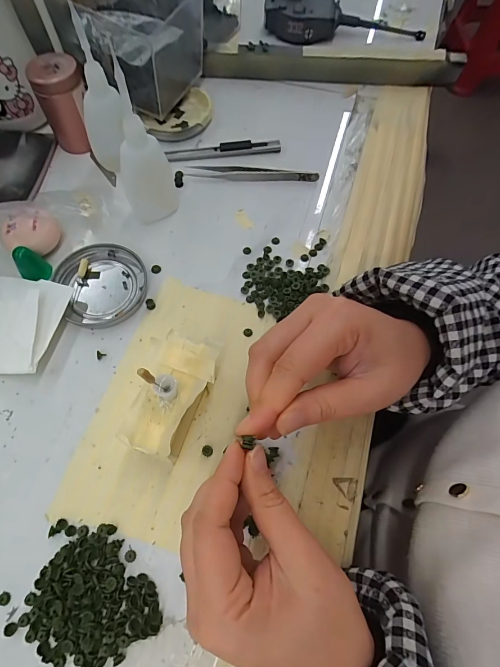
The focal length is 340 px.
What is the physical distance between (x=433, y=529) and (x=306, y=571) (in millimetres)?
112

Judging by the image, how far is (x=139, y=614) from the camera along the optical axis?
0.184m

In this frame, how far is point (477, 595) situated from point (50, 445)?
274 millimetres

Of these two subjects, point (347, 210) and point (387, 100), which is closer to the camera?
point (347, 210)

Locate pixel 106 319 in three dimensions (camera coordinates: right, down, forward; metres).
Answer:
(-0.120, -0.009, 0.278)

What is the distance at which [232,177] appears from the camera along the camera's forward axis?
1.160ft

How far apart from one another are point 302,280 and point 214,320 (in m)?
0.081

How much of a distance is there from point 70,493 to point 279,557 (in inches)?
6.05

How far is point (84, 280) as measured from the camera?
0.971 feet

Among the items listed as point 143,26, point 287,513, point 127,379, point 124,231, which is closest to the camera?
point 287,513

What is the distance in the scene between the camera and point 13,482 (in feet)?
0.715

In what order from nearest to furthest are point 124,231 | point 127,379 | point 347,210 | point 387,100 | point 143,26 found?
point 127,379 < point 124,231 < point 347,210 < point 143,26 < point 387,100

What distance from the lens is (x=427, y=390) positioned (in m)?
0.219

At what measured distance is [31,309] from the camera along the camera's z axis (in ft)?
0.860

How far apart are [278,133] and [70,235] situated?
0.284m

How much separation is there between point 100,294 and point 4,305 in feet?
0.249

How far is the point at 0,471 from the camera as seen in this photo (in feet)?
0.723

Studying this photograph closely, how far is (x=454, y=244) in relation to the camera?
1.772m

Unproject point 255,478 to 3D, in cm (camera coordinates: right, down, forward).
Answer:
(0.2, 7.4, 16.5)

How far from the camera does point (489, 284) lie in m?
0.283

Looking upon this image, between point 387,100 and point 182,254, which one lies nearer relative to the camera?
point 182,254

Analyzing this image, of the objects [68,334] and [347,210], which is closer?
[68,334]

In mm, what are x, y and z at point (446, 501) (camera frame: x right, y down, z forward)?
(122, 107, 211)
